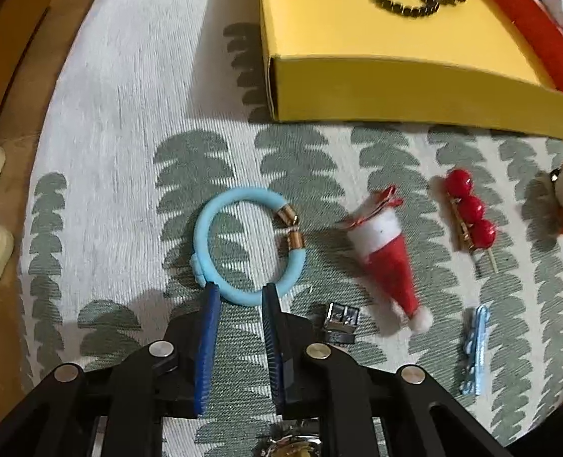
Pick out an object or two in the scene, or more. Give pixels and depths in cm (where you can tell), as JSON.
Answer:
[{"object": "yellow box", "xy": [410, 93], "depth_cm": 16.0}, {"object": "blue bangle", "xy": [250, 243]}]

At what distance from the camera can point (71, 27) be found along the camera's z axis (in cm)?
73.3

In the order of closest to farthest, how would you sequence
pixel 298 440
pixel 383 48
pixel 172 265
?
pixel 298 440
pixel 172 265
pixel 383 48

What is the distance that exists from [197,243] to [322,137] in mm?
101

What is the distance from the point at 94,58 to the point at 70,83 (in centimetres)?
3.1

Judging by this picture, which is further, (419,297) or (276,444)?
(419,297)

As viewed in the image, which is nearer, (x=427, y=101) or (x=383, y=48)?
(x=427, y=101)

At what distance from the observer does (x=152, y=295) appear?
153 millimetres

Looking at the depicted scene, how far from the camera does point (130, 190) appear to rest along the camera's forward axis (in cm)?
17.3

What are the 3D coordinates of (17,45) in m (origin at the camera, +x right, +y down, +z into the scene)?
(-0.778, -0.558, 0.558)

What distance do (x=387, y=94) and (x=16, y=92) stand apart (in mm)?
1103

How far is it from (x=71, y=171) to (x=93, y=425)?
0.617 ft

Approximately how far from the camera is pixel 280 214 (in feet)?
0.56

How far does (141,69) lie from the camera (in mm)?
196

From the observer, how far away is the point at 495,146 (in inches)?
7.82

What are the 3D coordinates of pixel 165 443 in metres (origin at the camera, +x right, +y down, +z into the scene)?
(-0.057, 0.118, 0.130)

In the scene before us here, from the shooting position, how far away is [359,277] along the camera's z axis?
0.17 m

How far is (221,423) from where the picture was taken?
0.14 meters
